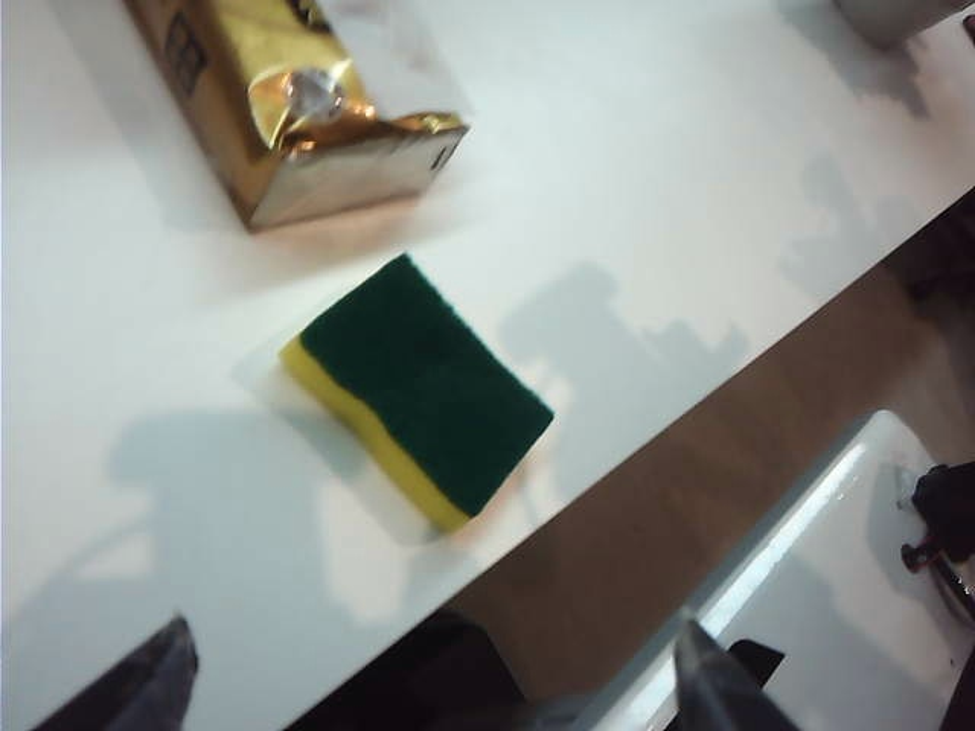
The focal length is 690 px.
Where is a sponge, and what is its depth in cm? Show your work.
Position in the image: (398, 366)
Edge pixels: (338, 303), (501, 480)
Span in the image = sqrt((501 - 338)^2 + (480 - 303)^2) = 241 px
Actual span ≈ 9.9 cm
Distance from the camera = focal length * actual span / span in the image = 690 * 9.9 / 241 = 28.3 cm
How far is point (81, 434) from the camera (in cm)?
24.1
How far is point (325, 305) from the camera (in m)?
0.310
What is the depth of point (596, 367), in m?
0.381
